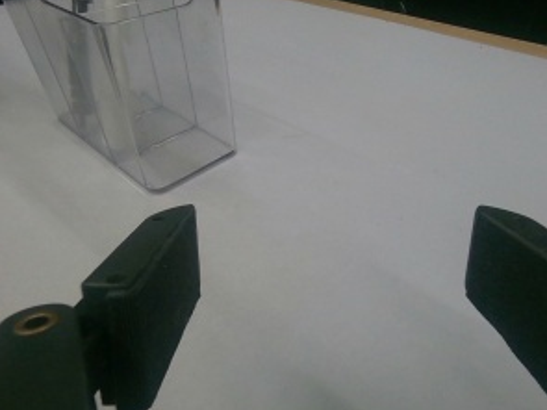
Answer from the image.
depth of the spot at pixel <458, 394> about 5.1 in
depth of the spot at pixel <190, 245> about 3.2 in
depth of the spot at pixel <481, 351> about 5.5 in
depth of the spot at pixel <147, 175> about 8.2 in
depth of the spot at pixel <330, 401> about 5.1 in
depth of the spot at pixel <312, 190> about 8.5 in
